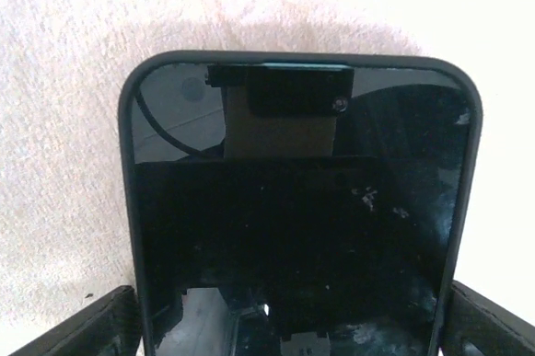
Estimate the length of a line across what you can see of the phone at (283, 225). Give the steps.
Actual size ~ 7.5 cm
Endpoints: (130, 225), (462, 225)
Apparent size = 462 - 130 = 332 px
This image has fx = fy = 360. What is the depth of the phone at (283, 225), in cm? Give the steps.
Distance from the camera = focal length * actual size / apparent size = 360 * 7.5 / 332 = 8.1 cm
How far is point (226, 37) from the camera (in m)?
0.08
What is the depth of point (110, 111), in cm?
8.2
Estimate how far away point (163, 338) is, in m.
0.09
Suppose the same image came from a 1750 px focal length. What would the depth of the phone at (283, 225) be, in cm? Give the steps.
Distance from the camera = focal length * actual size / apparent size = 1750 * 7.5 / 332 = 39.5 cm
